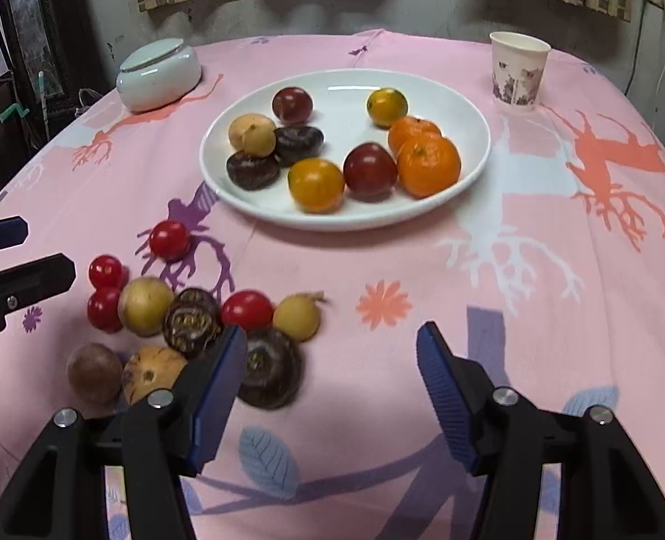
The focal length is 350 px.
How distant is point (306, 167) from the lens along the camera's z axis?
22.9 cm

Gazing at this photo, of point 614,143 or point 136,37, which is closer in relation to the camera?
point 614,143

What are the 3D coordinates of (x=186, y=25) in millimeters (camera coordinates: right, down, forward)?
(-538, -872, 944)

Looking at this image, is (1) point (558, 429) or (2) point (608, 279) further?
(2) point (608, 279)

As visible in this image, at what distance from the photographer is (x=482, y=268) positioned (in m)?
0.213

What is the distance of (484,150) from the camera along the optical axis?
241 millimetres

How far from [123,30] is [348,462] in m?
1.613

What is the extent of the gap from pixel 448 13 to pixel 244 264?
3.171 feet

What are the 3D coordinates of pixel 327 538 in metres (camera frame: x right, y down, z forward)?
(-0.002, 0.129, 0.130)

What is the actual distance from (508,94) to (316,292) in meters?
0.313

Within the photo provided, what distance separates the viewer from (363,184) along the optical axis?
9.16 inches

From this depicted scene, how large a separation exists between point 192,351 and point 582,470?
0.187 meters

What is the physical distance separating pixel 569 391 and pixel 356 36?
0.608 m

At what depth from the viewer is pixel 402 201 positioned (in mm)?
248

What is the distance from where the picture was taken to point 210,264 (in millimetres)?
238

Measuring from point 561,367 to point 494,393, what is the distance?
0.128 metres

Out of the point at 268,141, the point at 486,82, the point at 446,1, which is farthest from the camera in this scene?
the point at 446,1

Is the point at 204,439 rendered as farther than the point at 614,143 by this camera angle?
No

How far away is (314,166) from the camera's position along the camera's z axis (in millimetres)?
228

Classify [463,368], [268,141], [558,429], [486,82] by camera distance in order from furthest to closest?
[486,82] > [268,141] > [463,368] > [558,429]

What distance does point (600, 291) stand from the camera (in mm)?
183

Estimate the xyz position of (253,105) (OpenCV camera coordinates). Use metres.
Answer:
(-0.086, -0.174, 0.335)

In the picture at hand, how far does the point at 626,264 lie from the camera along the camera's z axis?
0.187 m
